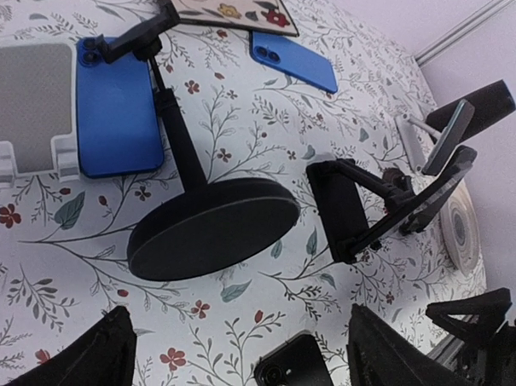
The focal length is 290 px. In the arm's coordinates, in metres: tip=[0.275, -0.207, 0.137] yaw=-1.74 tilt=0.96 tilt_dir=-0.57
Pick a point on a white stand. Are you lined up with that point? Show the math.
White stand: at (30, 104)
Where the gripper would land, going straight down: (157, 307)
Error right in the image ≈ -0.110 m
Error up in the image ≈ 0.109 m
Image right, in the arm's axes = (cos(yaw), sin(yaw)) = (cos(-1.74), sin(-1.74)) = (-0.168, -0.986)
Image up, in the arm's axes = (-sin(yaw), cos(yaw)) = (0.986, -0.168)
Move = error right × image right + error up × image up = -0.110 × (-0.168, -0.986) + 0.109 × (0.986, -0.168) = (0.126, 0.090) m
Target = tip + move = (0.275, -0.207) + (0.126, 0.090) = (0.401, -0.117) m
Length of the move = √(0.126² + 0.090²) = 0.155 m
Lined up (within 0.02 m)? 0.155 ≥ 0.02, so no
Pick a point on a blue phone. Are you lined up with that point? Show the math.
Blue phone: at (120, 104)
Where the gripper would land, going straight down: (157, 307)
Error right in the image ≈ -0.052 m
Error up in the image ≈ 0.162 m
Image right, in the arm's axes = (cos(yaw), sin(yaw)) = (cos(-1.74), sin(-1.74)) = (-0.168, -0.986)
Image up, in the arm's axes = (-sin(yaw), cos(yaw)) = (0.986, -0.168)
Move = error right × image right + error up × image up = -0.052 × (-0.168, -0.986) + 0.162 × (0.986, -0.168) = (0.168, 0.024) m
Target = tip + move = (0.275, -0.207) + (0.168, 0.024) = (0.443, -0.183) m
Length of the move = √(0.168² + 0.024²) = 0.170 m
Lined up (within 0.02 m)? 0.170 ≥ 0.02, so no
